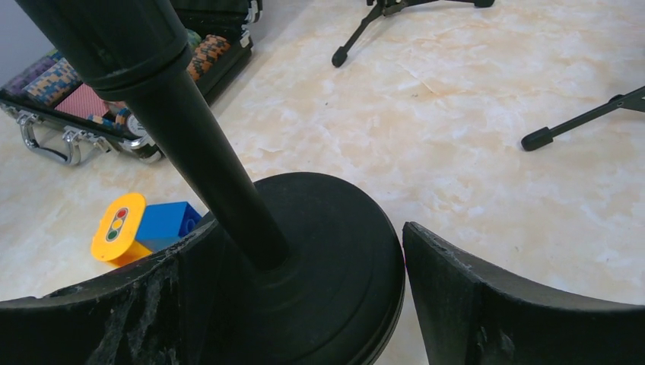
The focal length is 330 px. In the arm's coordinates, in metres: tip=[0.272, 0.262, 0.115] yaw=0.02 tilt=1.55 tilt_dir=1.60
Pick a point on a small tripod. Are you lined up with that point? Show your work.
Small tripod: at (630, 102)
Where the gripper would land if it went straight down: (313, 230)
Error right in the picture ≈ 0.228 m
Error up in the picture ≈ 0.123 m
Picture right, in the arm's axes = (cos(yaw), sin(yaw)) = (cos(0.02), sin(0.02)) = (1.000, 0.020)
Picture up, in the arm's axes = (-sin(yaw), cos(yaw)) = (-0.020, 1.000)
Move = error right × picture right + error up × picture up = 0.228 × (1.000, 0.020) + 0.123 × (-0.020, 1.000) = (0.226, 0.128) m
New position = tip + move = (0.272, 0.262) + (0.226, 0.128) = (0.498, 0.390) m
Length of the move = √(0.226² + 0.128²) = 0.260 m
Lined up (within 0.02 m)? 0.260 ≥ 0.02, so no
